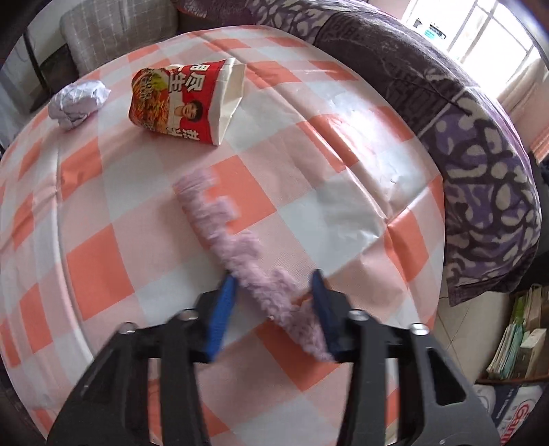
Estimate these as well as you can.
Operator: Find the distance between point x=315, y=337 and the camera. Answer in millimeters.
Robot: Measured from the camera, point x=315, y=337 is 106 mm away.
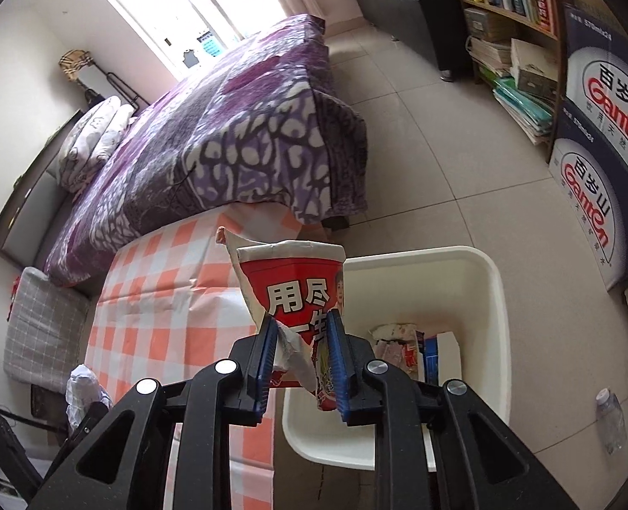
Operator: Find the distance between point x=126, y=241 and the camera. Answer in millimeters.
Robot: Measured from the camera, point x=126, y=241 is 629 mm away.
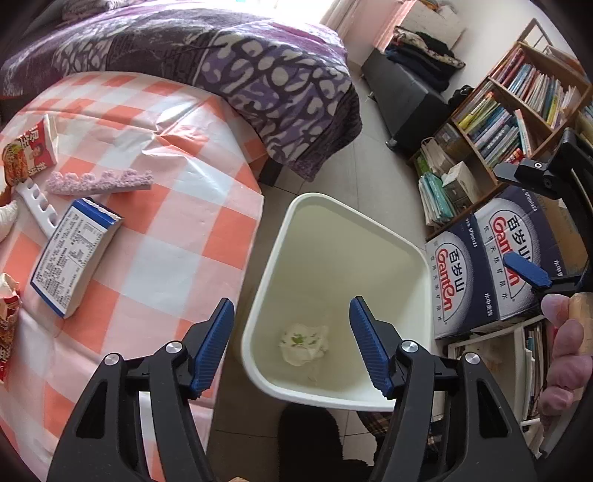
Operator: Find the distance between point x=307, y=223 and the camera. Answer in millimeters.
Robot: Measured from the camera, point x=307, y=223 is 290 mm away.
